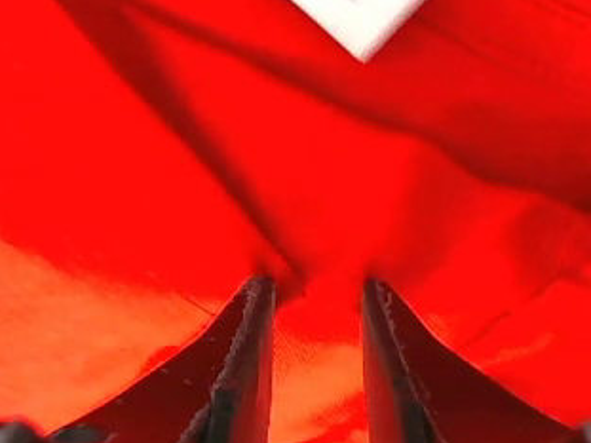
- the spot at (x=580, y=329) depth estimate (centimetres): 15
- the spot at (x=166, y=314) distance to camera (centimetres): 17
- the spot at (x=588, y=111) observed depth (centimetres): 13
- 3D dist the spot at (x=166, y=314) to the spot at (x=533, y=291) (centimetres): 8
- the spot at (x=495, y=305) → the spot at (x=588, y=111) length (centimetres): 4
